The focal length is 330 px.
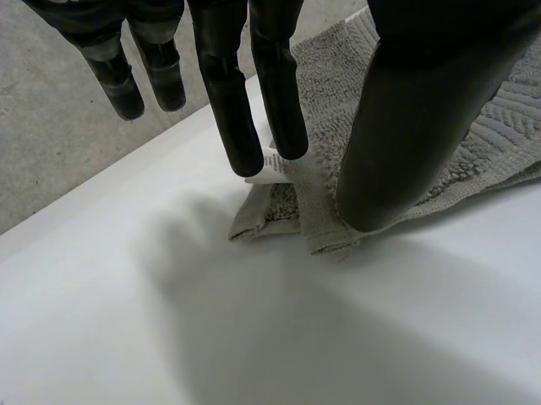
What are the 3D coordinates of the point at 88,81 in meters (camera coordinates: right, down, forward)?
(-0.255, -0.173, 0.459)

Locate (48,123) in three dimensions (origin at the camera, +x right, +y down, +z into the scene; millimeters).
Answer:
(-299, -110, 442)

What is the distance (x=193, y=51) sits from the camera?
534mm

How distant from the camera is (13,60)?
409mm

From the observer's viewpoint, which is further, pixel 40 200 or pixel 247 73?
pixel 247 73

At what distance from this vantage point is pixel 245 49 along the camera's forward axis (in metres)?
0.583

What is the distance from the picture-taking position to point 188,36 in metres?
0.525

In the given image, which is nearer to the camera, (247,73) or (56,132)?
(56,132)

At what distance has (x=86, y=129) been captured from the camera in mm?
469

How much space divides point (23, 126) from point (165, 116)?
0.188m

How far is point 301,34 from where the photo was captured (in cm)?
65.0

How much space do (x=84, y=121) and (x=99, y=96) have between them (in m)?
0.042

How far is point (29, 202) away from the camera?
0.445 meters

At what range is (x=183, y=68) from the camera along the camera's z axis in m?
0.532

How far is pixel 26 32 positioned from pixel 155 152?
0.214m

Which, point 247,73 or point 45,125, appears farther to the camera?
point 247,73

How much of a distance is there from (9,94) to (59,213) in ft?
0.570

